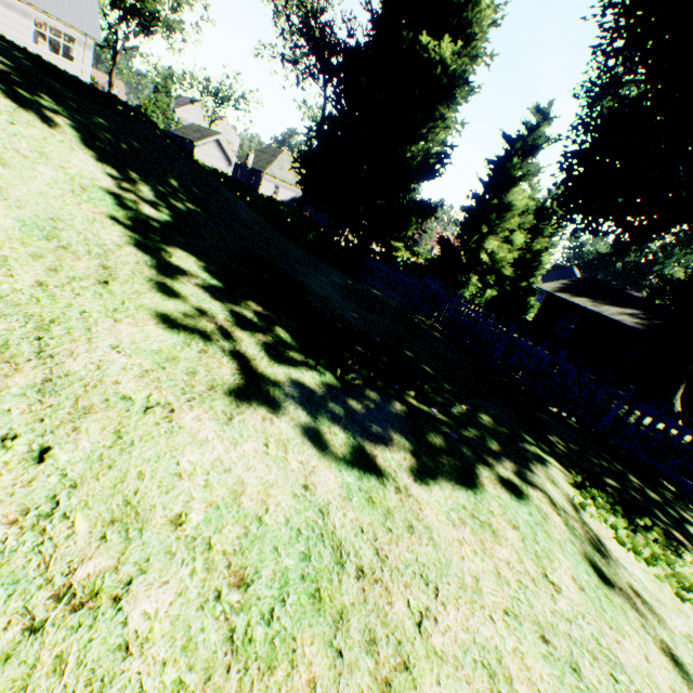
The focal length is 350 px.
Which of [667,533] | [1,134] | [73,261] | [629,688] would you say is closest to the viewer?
[629,688]

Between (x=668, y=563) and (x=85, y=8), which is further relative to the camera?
(x=85, y=8)

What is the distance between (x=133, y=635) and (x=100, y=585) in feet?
0.60

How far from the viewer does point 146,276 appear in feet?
9.45

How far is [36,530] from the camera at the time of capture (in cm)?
110

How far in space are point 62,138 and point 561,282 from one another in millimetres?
32583

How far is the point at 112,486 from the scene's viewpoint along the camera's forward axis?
132cm

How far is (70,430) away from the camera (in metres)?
1.43

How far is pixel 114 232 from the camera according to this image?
10.6 feet

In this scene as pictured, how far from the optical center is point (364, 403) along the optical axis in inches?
120

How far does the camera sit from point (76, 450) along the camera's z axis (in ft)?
4.49

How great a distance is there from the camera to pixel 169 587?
1.15 metres

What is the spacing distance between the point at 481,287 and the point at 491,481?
30.4m

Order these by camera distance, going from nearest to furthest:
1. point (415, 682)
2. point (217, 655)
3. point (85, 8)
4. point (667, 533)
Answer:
1. point (217, 655)
2. point (415, 682)
3. point (667, 533)
4. point (85, 8)

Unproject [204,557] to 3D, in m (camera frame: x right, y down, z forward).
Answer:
(-0.52, 0.77, 1.27)

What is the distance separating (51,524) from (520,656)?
2017 millimetres

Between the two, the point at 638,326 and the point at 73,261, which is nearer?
the point at 73,261

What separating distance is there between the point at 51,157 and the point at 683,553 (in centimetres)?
801

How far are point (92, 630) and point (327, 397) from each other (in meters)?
1.92

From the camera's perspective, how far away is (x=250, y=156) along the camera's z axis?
53.0 m

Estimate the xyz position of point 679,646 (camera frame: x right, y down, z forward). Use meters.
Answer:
(2.22, 2.00, 2.31)

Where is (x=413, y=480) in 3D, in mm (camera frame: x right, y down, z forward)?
(465, 933, 2418)

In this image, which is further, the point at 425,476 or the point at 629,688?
the point at 425,476
